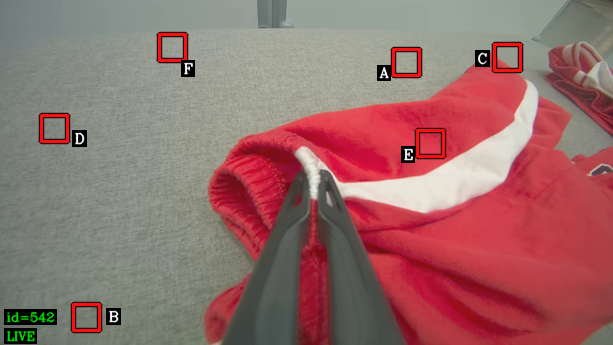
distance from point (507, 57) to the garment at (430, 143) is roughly 265 millimeters
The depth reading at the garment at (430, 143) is 155 millimeters.
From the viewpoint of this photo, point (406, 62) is 241 millimeters away.
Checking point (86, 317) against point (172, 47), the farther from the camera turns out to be point (172, 47).
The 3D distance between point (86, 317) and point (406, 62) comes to 298 millimeters.
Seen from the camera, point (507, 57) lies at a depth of 299 millimeters.
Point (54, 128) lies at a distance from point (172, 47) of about 114 millimeters.
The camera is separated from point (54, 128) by 139 millimeters.
